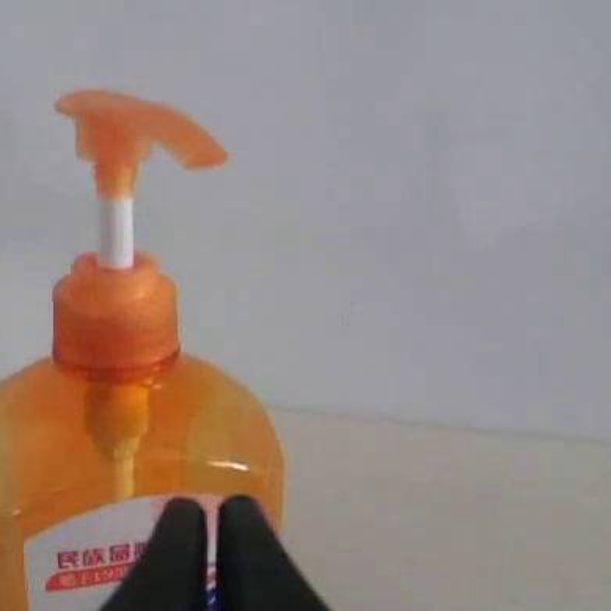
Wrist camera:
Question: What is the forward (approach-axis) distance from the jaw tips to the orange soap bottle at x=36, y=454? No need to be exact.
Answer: 8cm.

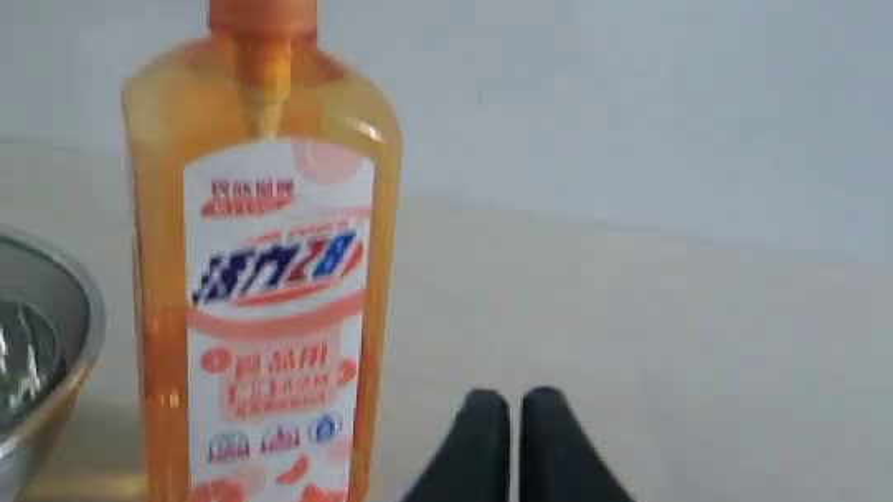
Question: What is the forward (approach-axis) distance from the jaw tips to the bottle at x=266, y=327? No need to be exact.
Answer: 16cm.

